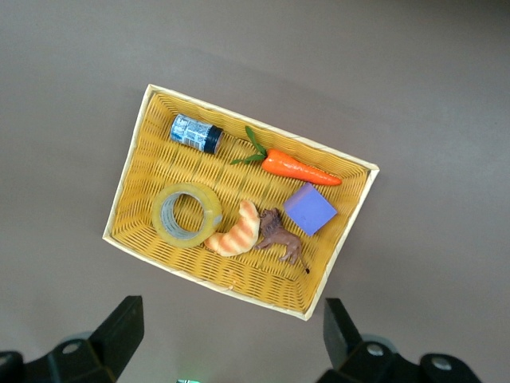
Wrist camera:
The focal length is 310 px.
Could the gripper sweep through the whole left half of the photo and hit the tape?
Yes.

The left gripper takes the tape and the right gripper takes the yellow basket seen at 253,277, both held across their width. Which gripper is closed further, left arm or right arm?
Left arm.

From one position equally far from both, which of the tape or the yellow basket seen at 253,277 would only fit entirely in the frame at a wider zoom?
The yellow basket.

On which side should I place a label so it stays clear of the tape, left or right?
Right.

